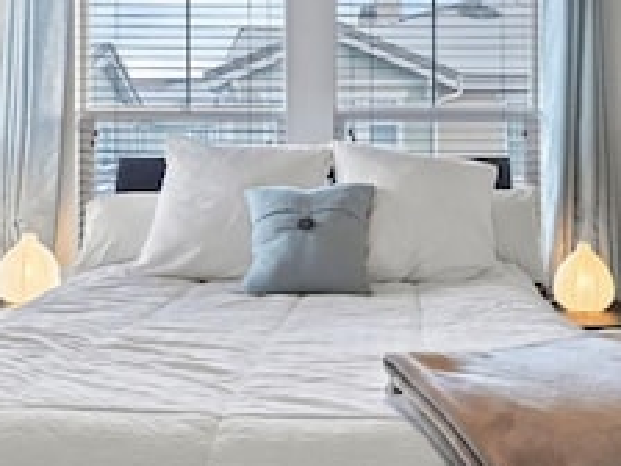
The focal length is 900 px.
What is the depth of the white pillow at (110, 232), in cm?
315.4
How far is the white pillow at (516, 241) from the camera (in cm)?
318.6
